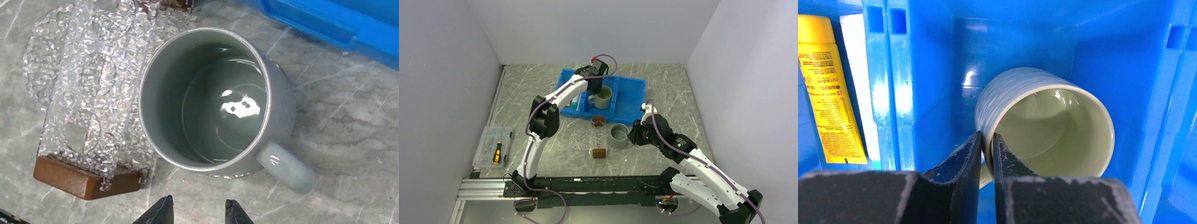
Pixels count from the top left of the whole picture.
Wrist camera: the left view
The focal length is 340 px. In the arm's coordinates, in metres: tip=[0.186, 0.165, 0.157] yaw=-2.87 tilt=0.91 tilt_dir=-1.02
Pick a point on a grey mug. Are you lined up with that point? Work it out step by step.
Grey mug: at (216, 101)
Where the gripper would land if lowered straight down: (262, 182)
Gap right in the picture ≈ -0.038 m
Gap up in the picture ≈ 0.071 m
Picture right, in the arm's axes = (cos(yaw), sin(yaw)) = (cos(-2.87), sin(-2.87)) = (-0.963, -0.268)
Picture up, in the arm's axes = (-sin(yaw), cos(yaw)) = (0.268, -0.963)
Move = gap right · picture right + gap up · picture up = -0.038 · (-0.963, -0.268) + 0.071 · (0.268, -0.963) = (0.056, -0.058) m
Goal = tip + move = (0.186, 0.165) + (0.056, -0.058) = (0.242, 0.107) m
Distance to move = √(0.056² + (-0.058)²) = 0.081 m
Lined up (within 0.02 m)? 0.081 ≥ 0.02, so no
